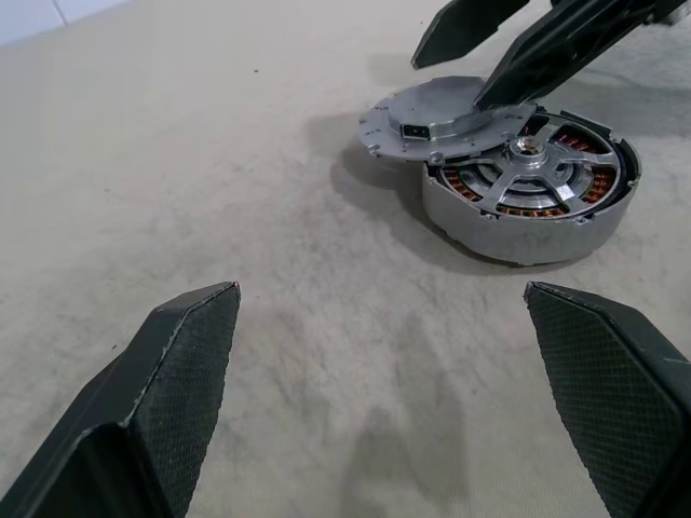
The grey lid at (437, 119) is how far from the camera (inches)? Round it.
7 in.
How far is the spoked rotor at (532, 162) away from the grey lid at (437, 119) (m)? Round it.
0.04 m.
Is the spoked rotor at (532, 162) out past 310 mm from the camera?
No.
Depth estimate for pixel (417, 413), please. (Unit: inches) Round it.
5 in.
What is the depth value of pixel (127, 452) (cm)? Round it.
6 cm.
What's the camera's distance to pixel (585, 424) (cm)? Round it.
8 cm.
